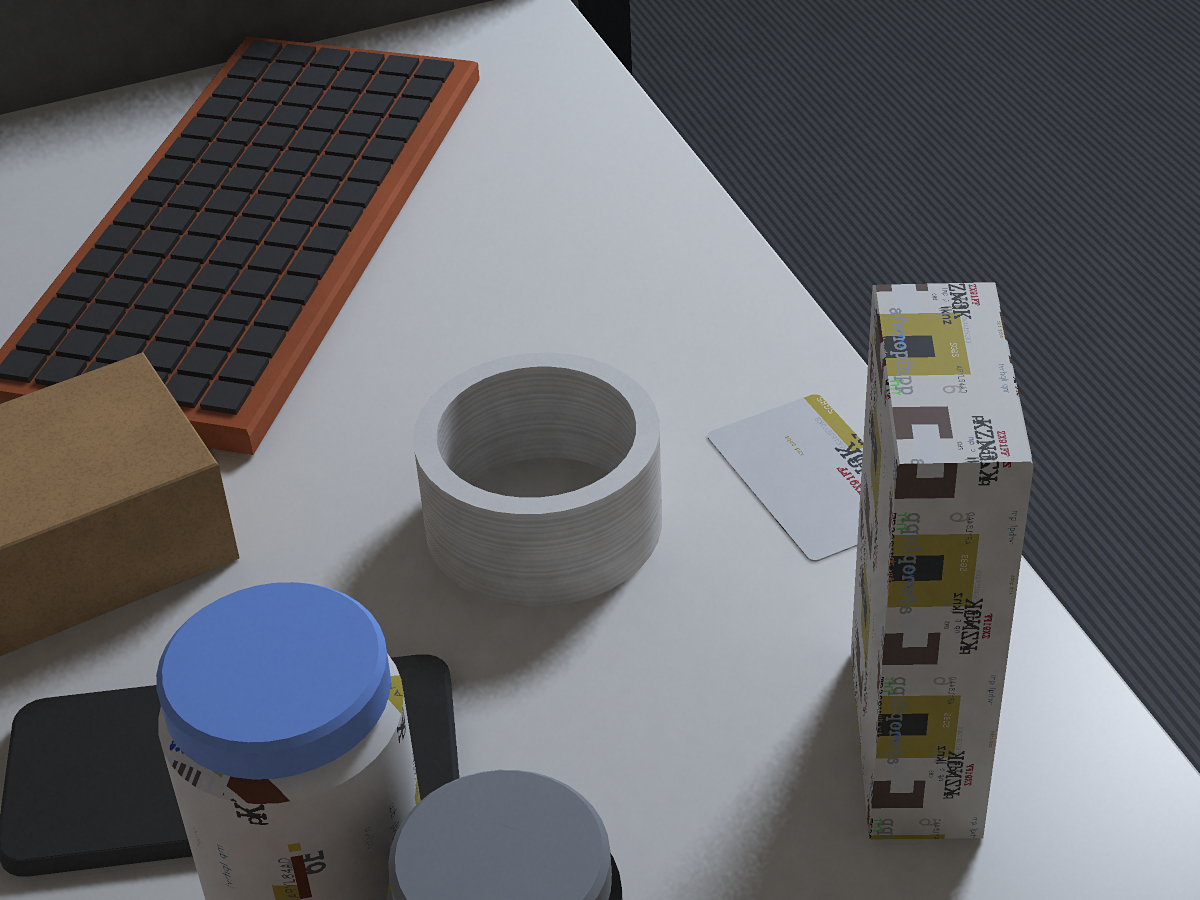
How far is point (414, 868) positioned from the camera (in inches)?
21.38

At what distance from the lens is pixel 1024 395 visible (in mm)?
2086

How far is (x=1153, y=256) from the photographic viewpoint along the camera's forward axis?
7.404 feet

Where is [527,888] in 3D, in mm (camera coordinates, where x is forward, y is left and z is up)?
(537, 19, -117)

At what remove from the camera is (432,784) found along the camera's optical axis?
2.253ft

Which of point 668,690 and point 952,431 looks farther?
point 668,690

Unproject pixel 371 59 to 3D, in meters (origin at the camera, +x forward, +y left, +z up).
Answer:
(1.035, 0.118, 0.201)

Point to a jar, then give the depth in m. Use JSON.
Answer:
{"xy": [286, 744], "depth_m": 0.536}

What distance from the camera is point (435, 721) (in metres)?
0.708

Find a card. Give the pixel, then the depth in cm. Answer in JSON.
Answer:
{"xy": [800, 471], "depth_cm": 80.9}

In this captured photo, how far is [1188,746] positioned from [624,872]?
1179 millimetres

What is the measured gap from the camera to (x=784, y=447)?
82.0 cm

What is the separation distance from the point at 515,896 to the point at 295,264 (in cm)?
43.5

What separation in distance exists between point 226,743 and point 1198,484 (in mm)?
1594

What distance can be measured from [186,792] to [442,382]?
0.332 meters

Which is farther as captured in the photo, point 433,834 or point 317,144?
point 317,144

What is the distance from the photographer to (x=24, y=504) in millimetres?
739

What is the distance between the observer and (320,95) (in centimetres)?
101.3

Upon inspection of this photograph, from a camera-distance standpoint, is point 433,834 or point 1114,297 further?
point 1114,297
